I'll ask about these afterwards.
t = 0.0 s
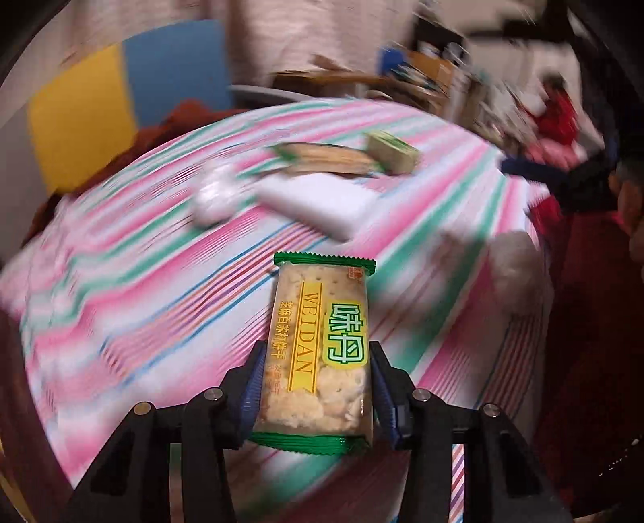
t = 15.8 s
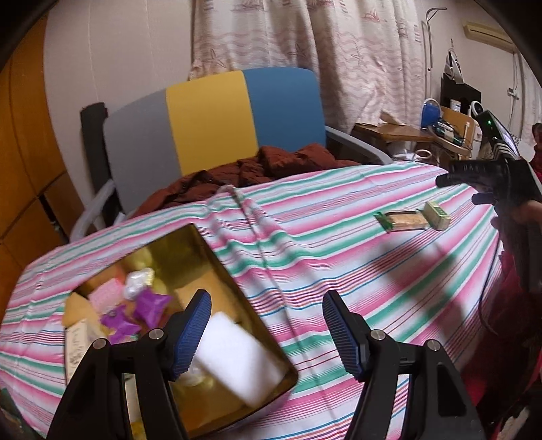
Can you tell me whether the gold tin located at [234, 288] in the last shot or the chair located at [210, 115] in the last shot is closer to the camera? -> gold tin
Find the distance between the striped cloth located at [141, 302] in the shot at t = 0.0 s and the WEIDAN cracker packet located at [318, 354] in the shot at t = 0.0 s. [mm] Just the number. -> 130
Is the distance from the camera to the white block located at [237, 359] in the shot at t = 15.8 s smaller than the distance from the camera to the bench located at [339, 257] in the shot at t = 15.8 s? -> Yep
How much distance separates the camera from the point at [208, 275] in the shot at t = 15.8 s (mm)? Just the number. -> 254
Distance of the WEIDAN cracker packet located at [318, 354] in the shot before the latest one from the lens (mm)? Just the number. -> 107
